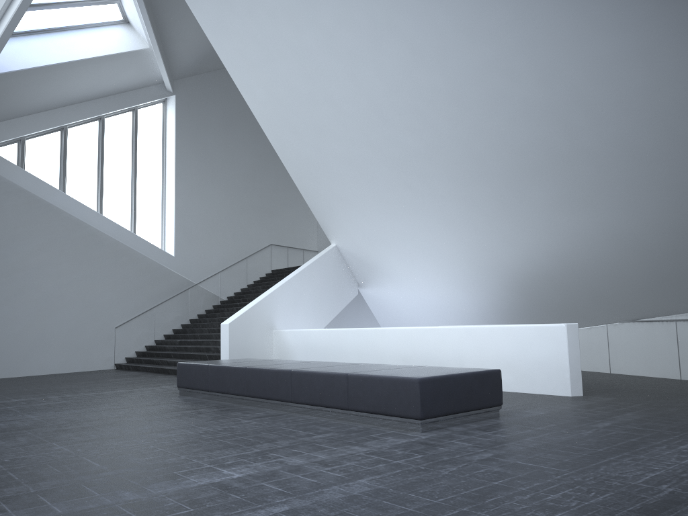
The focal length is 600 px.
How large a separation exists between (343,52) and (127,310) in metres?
11.8

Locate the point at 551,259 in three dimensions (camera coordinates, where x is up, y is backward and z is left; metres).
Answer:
(-0.02, -12.29, -4.27)

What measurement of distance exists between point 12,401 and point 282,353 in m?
6.16

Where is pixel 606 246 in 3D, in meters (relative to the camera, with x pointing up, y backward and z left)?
(0.20, -10.94, -4.82)

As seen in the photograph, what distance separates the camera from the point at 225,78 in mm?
23725

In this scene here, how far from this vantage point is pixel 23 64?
49.3 ft

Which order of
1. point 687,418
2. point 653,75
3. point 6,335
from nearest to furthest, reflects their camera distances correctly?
point 687,418
point 653,75
point 6,335

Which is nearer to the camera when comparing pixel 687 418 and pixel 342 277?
pixel 687 418

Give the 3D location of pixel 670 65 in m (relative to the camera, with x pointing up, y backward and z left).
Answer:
(2.42, -7.50, -4.10)

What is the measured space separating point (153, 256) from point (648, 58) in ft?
53.6

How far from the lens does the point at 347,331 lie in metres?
12.9

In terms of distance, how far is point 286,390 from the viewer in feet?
26.4

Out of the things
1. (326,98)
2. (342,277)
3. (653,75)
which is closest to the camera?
(653,75)

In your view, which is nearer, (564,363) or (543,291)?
(564,363)

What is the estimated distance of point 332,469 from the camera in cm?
475

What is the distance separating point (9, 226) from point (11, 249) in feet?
2.04

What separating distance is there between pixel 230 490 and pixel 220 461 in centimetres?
98

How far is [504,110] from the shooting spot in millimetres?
9854

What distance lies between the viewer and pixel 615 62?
26.0 ft

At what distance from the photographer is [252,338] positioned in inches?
561

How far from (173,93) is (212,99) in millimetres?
1939

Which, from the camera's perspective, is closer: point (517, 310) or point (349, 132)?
point (349, 132)

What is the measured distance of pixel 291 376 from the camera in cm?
797
